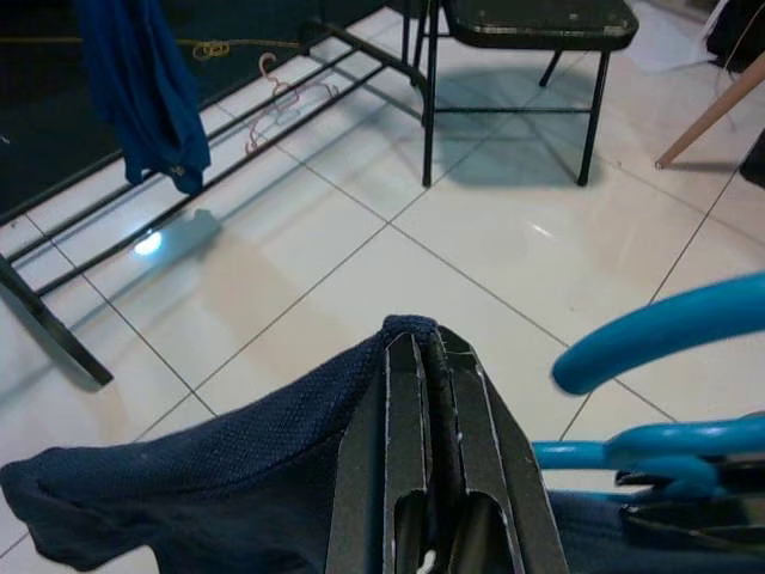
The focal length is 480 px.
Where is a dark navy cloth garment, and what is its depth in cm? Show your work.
Location: (141, 83)
Edge pixels: (96, 104), (194, 84)
Span in the image = sqrt((194 - 96)^2 + (104 - 84)^2) = 100 px
Actual span ≈ 16.0 cm
Distance = focal length * actual span / span in the image = 480 * 16.0 / 100 = 76.8 cm
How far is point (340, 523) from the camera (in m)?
0.062
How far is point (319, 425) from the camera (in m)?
0.103
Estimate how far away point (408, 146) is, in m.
1.217
